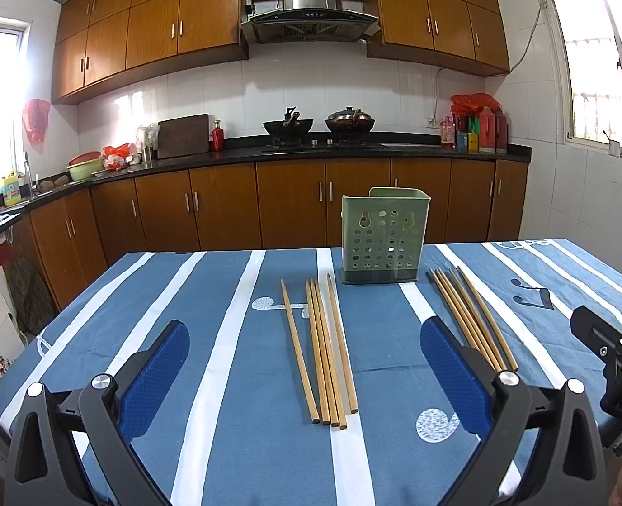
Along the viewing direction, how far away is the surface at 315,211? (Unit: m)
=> 1.56 meters.
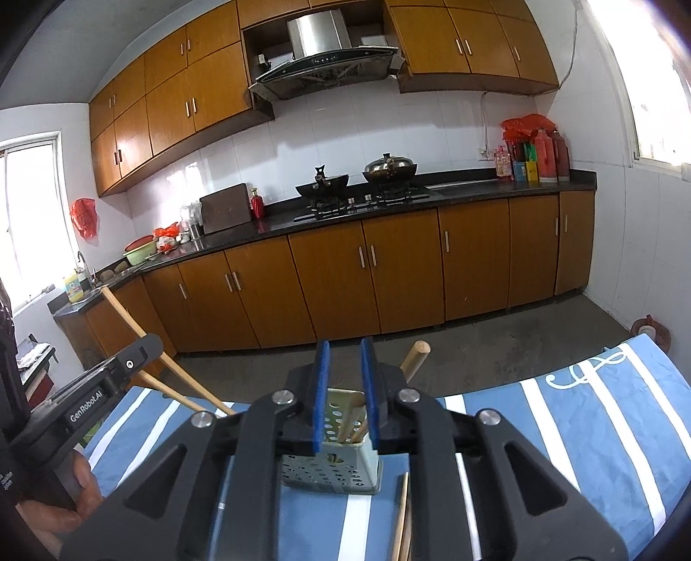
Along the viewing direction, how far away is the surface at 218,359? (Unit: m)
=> 1.65 meters.
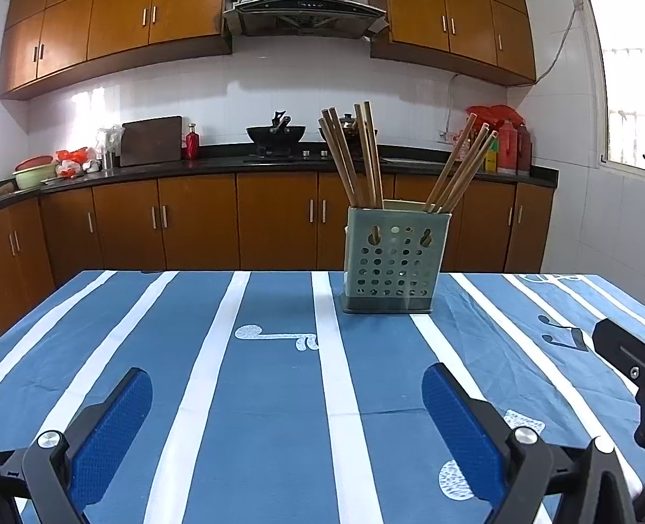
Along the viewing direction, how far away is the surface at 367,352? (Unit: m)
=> 0.35 meters.
